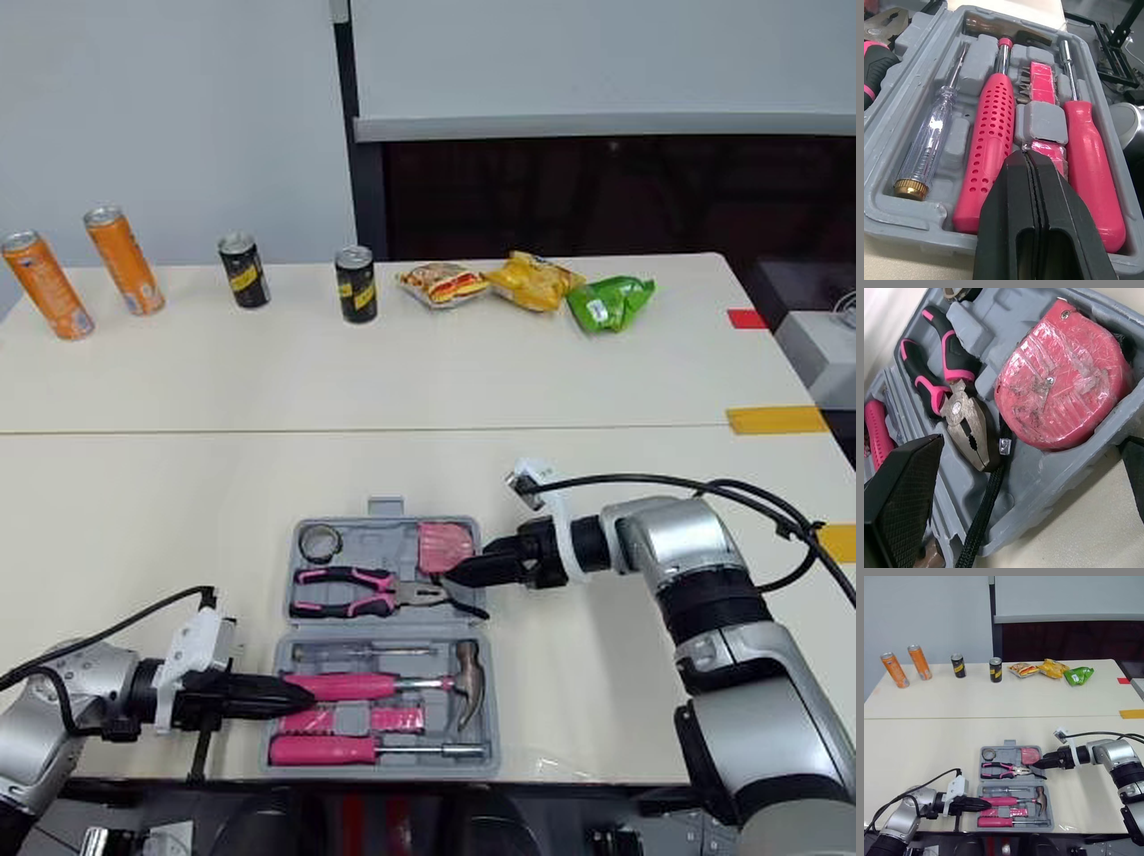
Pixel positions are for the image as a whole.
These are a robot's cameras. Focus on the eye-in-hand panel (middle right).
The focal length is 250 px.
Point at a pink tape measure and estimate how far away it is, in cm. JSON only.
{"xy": [1064, 382], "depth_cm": 9.5}
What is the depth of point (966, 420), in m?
0.133
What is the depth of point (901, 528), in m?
0.063
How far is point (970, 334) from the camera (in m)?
0.155
